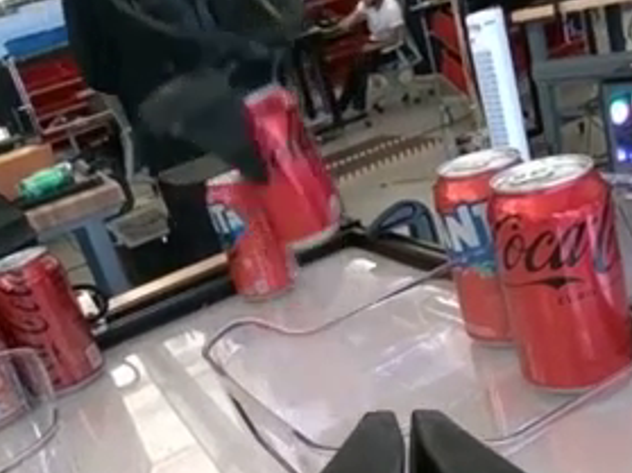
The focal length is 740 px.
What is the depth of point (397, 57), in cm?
570.1
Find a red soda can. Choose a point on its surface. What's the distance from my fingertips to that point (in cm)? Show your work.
Where the fingertips would meet: pixel (407, 451), depth: about 10.9 cm
Red soda can: pixel (302, 198), depth: about 63.3 cm
Ahead = object depth - fingertip depth = 63.3 - 10.9 = 52.4 cm
Right of the fingertips: about -3.9 cm
Down from the fingertips: about -12.9 cm
Total distance = sqrt(ahead^2 + right^2 + down^2) = sqrt(52.4^2 + (-3.9)^2 + (-12.9)^2) = 54.1 cm
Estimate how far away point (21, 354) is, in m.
0.639
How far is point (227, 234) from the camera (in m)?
0.714
